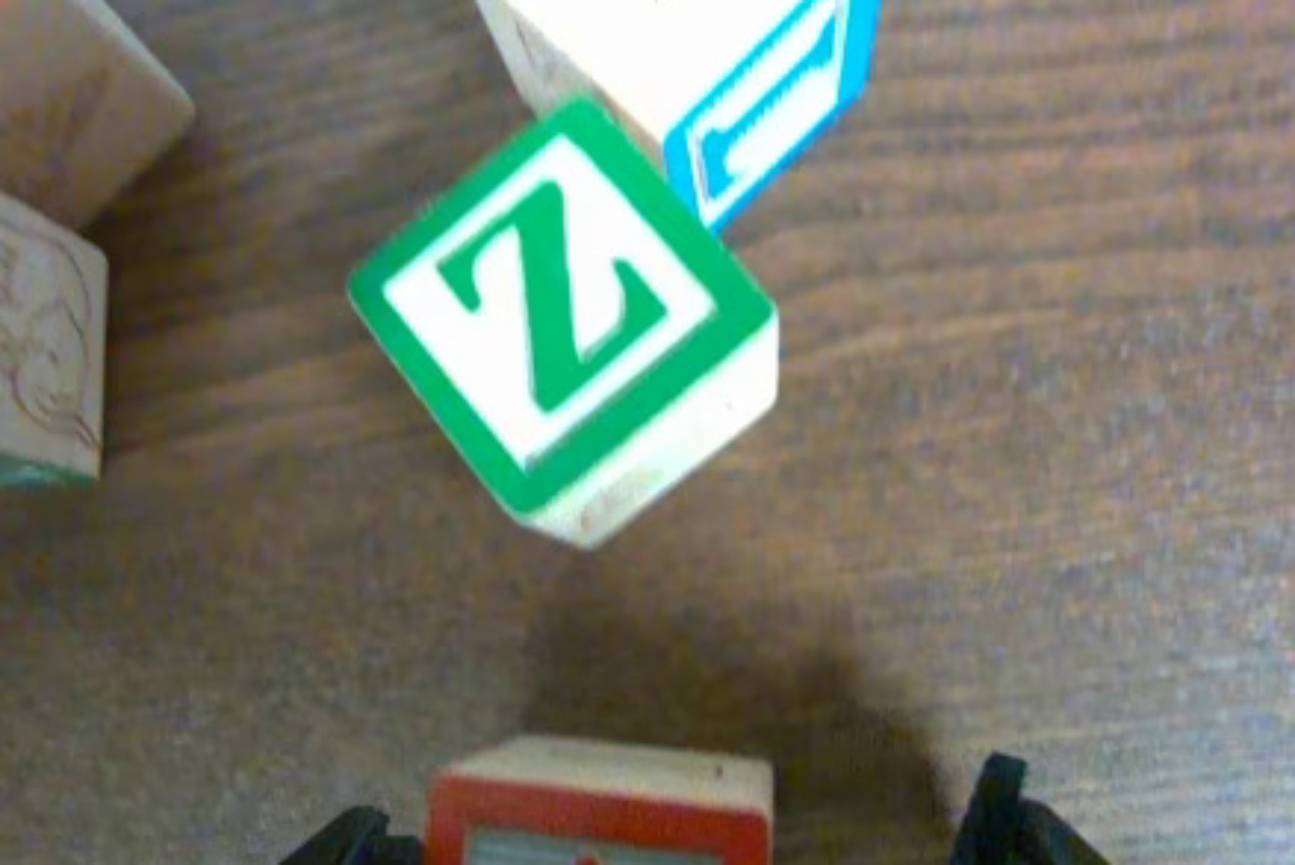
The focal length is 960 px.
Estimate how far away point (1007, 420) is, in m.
0.112
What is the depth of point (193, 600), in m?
0.123
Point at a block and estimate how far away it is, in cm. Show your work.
Position in the image: (570, 320)
Opposite edges: (445, 430), (701, 226)
Span in pixels = √((701 - 445)² + (430 - 226)²) = 327 px
True span ≈ 3.0 cm
Distance = focal length · true span / span in pixels = 960 · 3.0 / 327 = 8.8 cm
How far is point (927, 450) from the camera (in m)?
0.112
